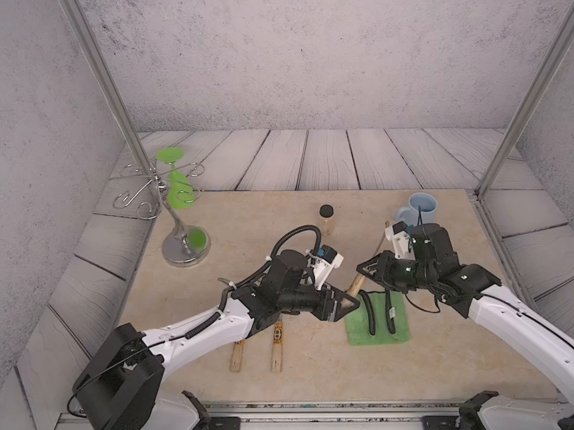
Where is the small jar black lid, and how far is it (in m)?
(326, 210), 1.055 m
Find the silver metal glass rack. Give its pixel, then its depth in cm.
(183, 245), 107.0 cm
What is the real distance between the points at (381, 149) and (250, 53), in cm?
51.0
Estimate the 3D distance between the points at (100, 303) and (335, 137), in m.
0.836
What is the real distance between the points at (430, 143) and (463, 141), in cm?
10.2
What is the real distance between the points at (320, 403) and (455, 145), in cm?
88.6
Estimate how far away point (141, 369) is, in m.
0.423
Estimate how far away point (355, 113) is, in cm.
104.1
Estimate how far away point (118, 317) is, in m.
0.983
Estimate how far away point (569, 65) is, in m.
0.867
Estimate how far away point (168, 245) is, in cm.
107.8
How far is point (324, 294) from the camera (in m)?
0.686
